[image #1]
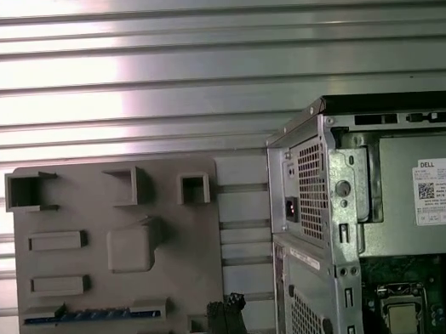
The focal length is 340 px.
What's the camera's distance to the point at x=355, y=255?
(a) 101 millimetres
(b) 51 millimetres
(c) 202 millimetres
c
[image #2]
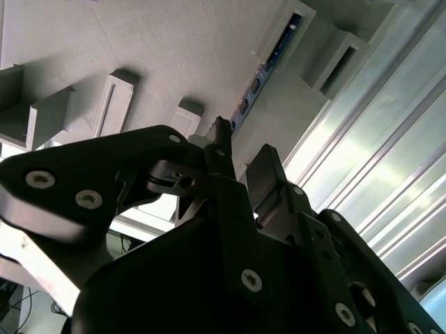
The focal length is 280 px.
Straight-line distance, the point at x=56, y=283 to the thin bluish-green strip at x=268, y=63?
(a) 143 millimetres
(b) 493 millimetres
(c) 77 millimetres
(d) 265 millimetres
a
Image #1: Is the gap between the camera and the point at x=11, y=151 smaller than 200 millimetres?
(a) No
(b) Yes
a
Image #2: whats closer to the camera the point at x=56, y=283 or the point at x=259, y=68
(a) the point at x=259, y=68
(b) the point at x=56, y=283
b
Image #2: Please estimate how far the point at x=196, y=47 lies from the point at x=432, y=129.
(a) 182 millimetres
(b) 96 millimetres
a
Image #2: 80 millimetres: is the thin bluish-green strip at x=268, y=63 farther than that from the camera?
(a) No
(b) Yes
b
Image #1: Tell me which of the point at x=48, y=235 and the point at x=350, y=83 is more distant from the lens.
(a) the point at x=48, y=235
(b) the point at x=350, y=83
b
